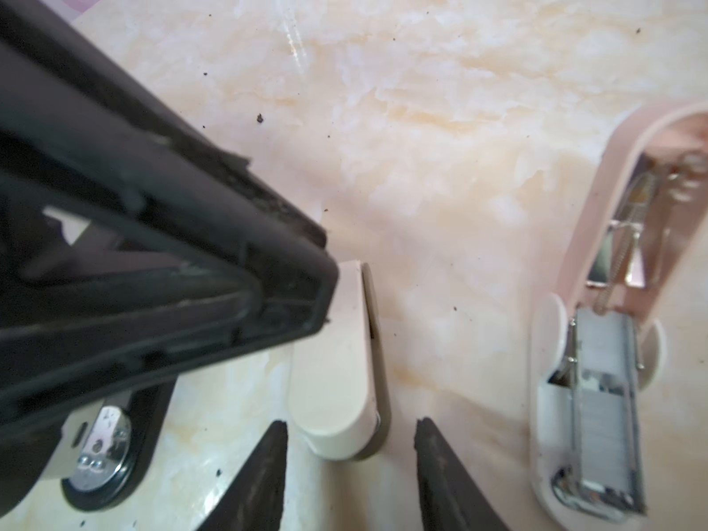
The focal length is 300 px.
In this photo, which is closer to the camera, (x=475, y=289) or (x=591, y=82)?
(x=475, y=289)

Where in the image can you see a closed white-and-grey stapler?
(336, 376)

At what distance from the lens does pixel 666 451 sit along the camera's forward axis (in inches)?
3.77

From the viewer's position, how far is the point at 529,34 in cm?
18.8

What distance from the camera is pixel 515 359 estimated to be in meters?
0.114

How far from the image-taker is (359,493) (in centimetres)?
10.5

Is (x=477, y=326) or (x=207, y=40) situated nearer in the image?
(x=477, y=326)

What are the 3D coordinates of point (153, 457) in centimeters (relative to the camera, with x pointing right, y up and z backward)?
(-8.4, -7.5, -12.3)

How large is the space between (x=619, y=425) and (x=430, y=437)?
0.054 meters

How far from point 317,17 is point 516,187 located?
212 mm

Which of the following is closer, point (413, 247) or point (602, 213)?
point (602, 213)

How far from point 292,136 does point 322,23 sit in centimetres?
11.6

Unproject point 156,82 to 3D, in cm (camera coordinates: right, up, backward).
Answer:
(-16.6, 14.4, -24.7)

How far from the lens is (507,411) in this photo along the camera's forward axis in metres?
0.107

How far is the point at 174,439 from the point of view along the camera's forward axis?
12.4 centimetres

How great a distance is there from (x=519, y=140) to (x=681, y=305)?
0.307 feet

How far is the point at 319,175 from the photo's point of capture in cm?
17.1

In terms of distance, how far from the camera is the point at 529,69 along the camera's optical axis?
0.176 m
